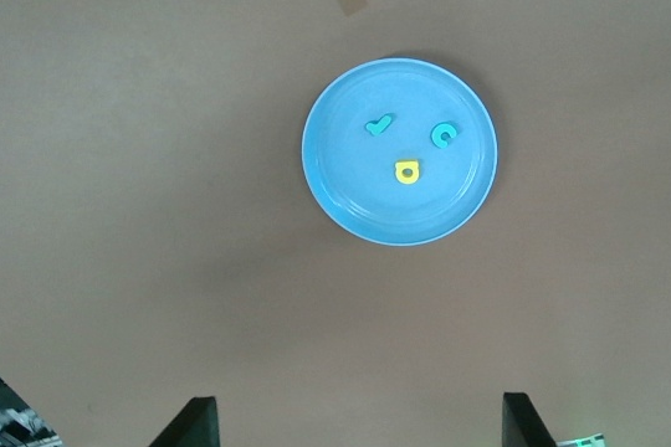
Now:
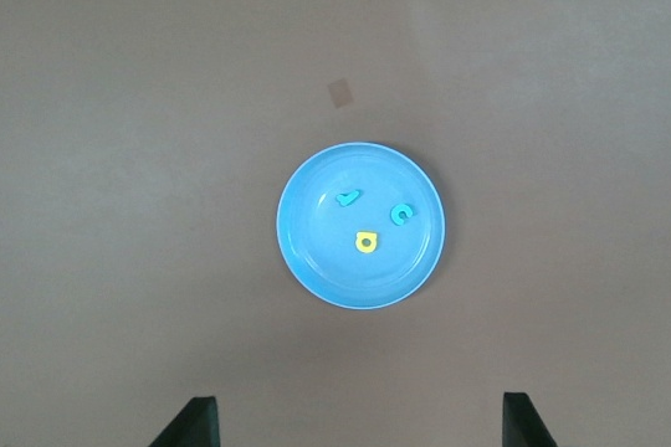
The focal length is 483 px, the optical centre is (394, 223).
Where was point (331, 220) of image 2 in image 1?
[363, 153]
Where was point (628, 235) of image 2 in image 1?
out of view
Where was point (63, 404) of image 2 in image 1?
[128, 366]
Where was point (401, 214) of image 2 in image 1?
[444, 135]
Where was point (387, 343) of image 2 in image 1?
[442, 271]
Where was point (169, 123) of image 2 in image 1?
[151, 66]
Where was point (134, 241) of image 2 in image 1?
[150, 205]
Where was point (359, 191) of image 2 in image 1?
[391, 116]
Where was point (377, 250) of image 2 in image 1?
[420, 178]
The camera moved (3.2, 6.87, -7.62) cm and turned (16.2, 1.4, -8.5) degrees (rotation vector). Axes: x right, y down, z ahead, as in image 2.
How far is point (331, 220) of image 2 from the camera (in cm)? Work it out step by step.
Match in image 1: (363, 153)
Lens distortion: small
Without the rotation = (363, 153) rotated by (-16.2, -1.4, 8.5) degrees = (352, 285)
Shift in y = 285 − 220 = 65 px
Pixels from centre = 285 − 223 = 62 px
Depth = (focal length × move down − pixels from centre × move ahead) ÷ shift = (483 × 6.87 − 62 × (-7.62)) ÷ 65 = (3318.21 − (-472.44)) ÷ 65 = 3790.65 ÷ 65 = 58.3 cm
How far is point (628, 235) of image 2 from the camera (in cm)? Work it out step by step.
Match in image 1: out of view, so can't triangulate
Depth by eye ≈ 56.3 cm
